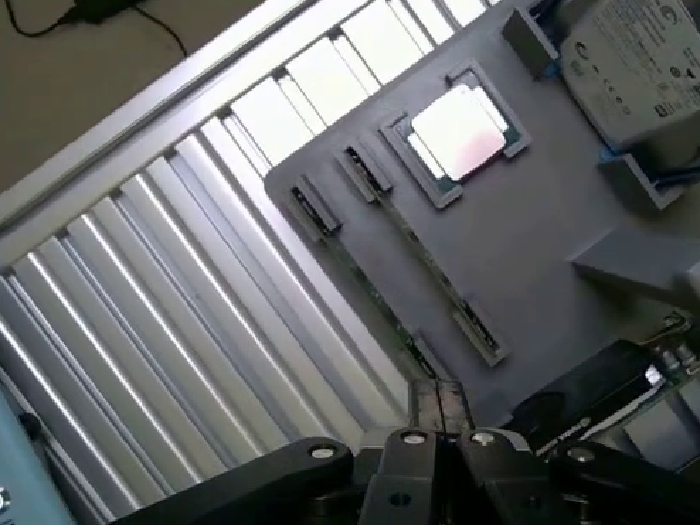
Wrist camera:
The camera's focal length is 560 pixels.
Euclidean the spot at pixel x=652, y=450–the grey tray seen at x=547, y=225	15.3cm
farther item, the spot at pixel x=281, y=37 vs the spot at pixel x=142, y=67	The spot at pixel x=142, y=67
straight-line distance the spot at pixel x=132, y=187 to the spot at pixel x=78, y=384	12.3cm
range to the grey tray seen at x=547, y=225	31.1cm
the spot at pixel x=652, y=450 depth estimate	32.7cm
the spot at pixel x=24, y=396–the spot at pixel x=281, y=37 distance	26.4cm
